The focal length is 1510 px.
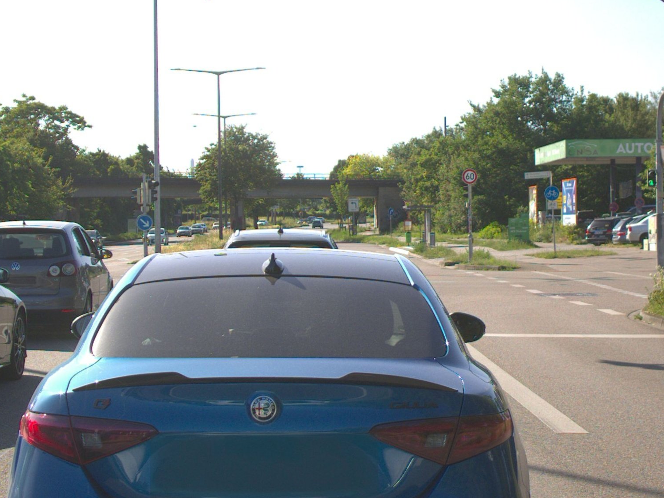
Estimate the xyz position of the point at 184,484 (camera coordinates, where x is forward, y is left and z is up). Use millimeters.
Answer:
(4508, 438, -696)

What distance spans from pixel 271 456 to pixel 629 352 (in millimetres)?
14507

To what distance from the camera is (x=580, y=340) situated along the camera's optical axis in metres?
20.2

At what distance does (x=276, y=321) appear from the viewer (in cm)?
485

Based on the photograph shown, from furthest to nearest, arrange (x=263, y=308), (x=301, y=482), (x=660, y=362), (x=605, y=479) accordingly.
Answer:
(x=660, y=362) → (x=605, y=479) → (x=263, y=308) → (x=301, y=482)

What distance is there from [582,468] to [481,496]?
5100 mm

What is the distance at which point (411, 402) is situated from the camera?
4.69 meters

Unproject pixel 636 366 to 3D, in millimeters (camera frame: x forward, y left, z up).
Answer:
(16926, -3410, -1310)

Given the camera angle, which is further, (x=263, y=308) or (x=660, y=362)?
(x=660, y=362)

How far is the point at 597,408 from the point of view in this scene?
42.3 feet

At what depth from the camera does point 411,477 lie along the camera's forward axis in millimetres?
4680

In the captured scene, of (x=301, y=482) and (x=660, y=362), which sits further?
(x=660, y=362)

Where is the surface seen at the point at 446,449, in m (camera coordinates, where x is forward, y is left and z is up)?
(4.70, -0.36, -0.62)

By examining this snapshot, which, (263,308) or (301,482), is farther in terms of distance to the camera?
(263,308)

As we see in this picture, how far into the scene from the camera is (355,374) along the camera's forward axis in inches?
194

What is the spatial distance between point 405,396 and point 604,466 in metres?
5.32

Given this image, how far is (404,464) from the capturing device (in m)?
4.69

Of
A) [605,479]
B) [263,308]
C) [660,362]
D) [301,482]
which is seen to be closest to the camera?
[301,482]

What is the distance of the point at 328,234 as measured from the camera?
16.5 m

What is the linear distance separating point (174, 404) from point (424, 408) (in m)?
0.77

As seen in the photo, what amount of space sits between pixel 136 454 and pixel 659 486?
504 centimetres

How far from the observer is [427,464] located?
15.3 feet

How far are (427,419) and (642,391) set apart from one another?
394 inches
